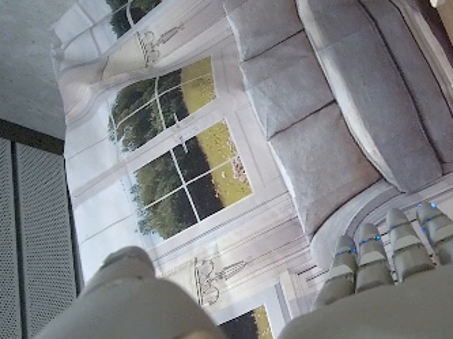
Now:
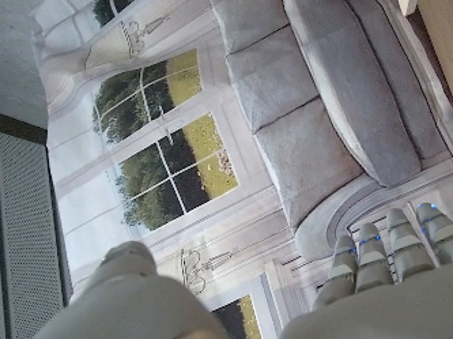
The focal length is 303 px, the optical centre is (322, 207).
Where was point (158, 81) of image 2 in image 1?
[173, 89]
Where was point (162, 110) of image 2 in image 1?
[177, 118]
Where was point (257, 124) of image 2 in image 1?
[272, 130]
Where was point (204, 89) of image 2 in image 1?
[218, 96]
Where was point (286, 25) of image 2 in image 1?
[300, 30]
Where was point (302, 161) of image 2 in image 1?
[318, 167]
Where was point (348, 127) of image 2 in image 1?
[365, 131]
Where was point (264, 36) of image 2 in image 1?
[278, 41]
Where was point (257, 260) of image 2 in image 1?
[272, 270]
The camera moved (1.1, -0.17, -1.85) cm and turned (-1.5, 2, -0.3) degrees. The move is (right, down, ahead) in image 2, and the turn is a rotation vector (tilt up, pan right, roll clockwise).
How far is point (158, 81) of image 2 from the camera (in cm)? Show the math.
In image 1: (173, 89)
Lens distortion: small, but non-square pixels can throw off triangulation
Estimated depth ≈ 64.6 cm
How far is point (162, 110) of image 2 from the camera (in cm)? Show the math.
In image 1: (177, 118)
Lens distortion: small, but non-square pixels can throw off triangulation
Estimated depth ≈ 62.8 cm
